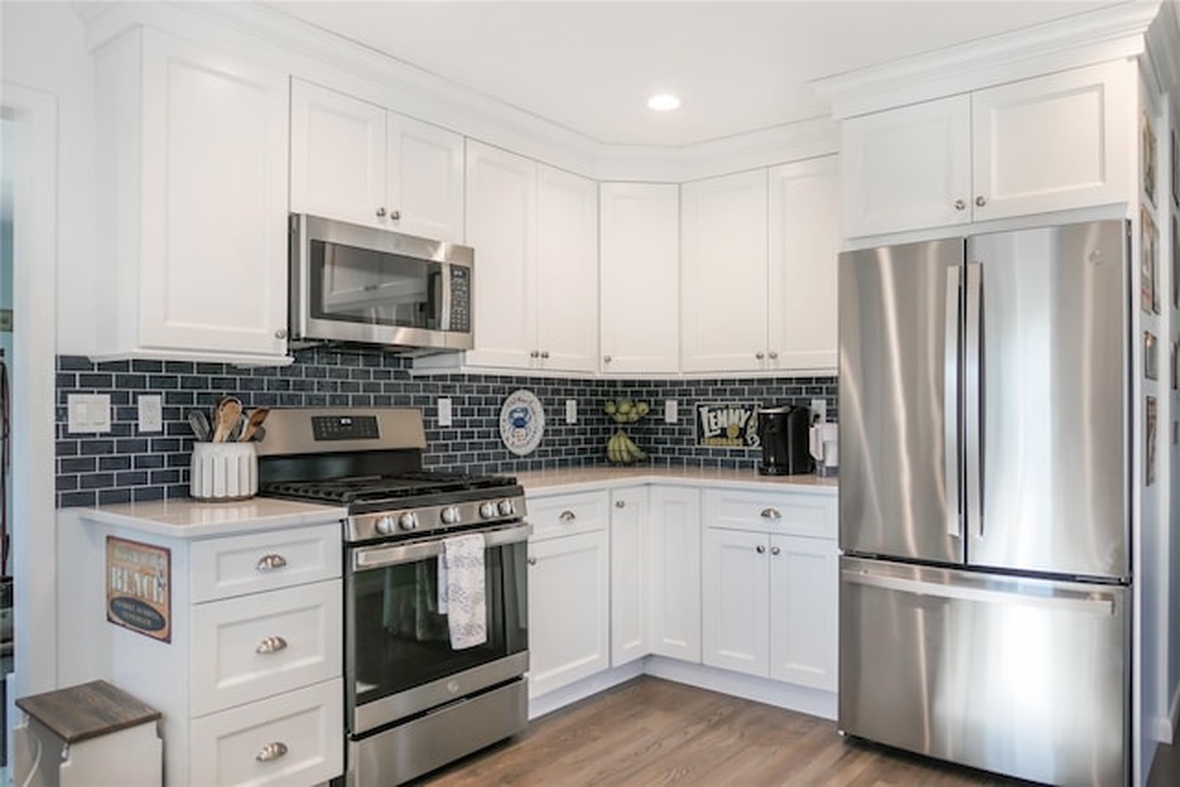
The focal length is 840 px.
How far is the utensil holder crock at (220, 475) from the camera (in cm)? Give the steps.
Opposite edges: (190, 471), (258, 471)
Real size parallel to the image plane ≈ 21.4 cm
Size in pixels = 258 - 190 = 68 px
Distance = focal length * real size / size in pixels = 840 * 21.4 / 68 = 264.4 cm
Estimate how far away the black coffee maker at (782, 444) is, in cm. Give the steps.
Opposite edges: (785, 405), (785, 475)
Real size parallel to the image plane ≈ 30.7 cm
Size in pixels = 475 - 405 = 70 px
Distance = focal length * real size / size in pixels = 840 * 30.7 / 70 = 368.4 cm
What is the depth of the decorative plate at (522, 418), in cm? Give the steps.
Opposite edges: (522, 388), (522, 456)
Real size parallel to the image plane ≈ 32.6 cm
Size in pixels = 456 - 388 = 68 px
Distance = focal length * real size / size in pixels = 840 * 32.6 / 68 = 402.7 cm
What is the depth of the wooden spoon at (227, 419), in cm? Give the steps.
Opposite edges: (230, 396), (225, 442)
Real size parallel to the image plane ≈ 14.8 cm
Size in pixels = sqrt((230 - 225)^2 + (442 - 396)^2) = 46 px
Distance = focal length * real size / size in pixels = 840 * 14.8 / 46 = 270.3 cm
